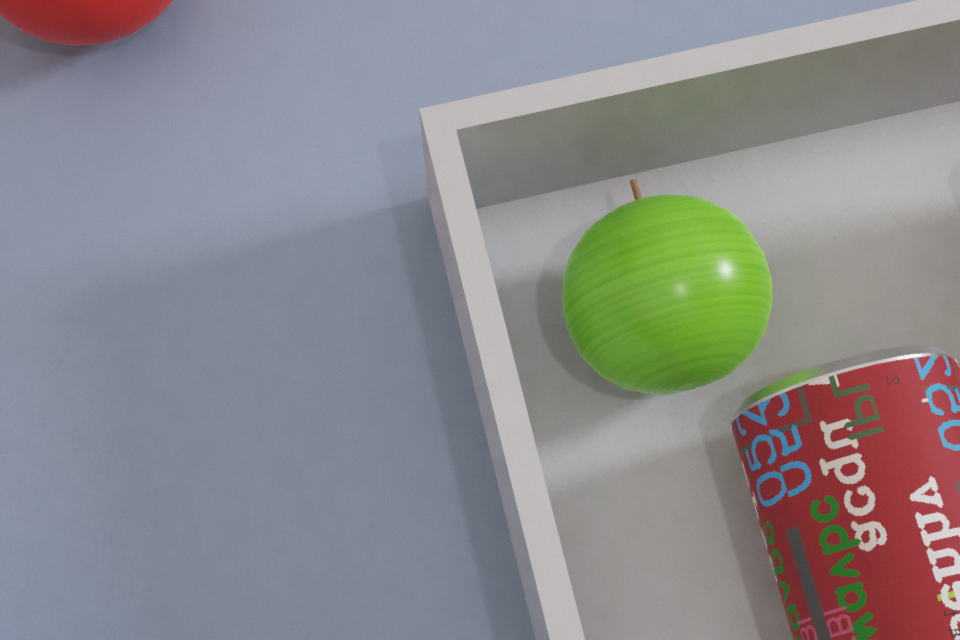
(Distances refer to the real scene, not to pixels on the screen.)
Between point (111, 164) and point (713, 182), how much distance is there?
8.66 inches

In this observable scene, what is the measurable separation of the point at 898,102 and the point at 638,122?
106mm

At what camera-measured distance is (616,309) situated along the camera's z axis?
483mm

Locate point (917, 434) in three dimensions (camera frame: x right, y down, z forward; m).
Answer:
(0.129, 0.034, 0.457)

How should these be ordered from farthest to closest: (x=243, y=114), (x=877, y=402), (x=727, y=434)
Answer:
(x=243, y=114)
(x=727, y=434)
(x=877, y=402)

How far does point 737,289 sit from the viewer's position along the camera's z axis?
48.2 centimetres

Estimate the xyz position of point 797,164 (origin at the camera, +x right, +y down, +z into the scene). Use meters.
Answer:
(0.115, -0.057, 0.562)

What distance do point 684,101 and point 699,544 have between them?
0.487 ft

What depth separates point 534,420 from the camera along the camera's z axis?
0.53 m

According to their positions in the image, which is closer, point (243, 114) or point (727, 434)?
point (727, 434)

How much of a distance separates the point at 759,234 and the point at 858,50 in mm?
80

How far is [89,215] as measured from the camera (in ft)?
1.84

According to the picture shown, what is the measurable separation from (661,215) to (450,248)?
0.222 feet

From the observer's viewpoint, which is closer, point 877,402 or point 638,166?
point 877,402

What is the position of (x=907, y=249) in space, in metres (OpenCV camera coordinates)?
(0.153, -0.025, 0.552)

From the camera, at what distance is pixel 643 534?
522 mm

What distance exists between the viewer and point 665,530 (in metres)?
0.52

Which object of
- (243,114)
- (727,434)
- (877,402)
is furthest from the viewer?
(243,114)

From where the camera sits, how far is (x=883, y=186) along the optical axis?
559 mm

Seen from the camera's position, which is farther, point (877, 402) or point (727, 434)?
point (727, 434)

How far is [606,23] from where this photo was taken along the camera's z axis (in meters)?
0.58

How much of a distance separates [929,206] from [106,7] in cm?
29.9

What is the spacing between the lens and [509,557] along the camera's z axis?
52.3cm
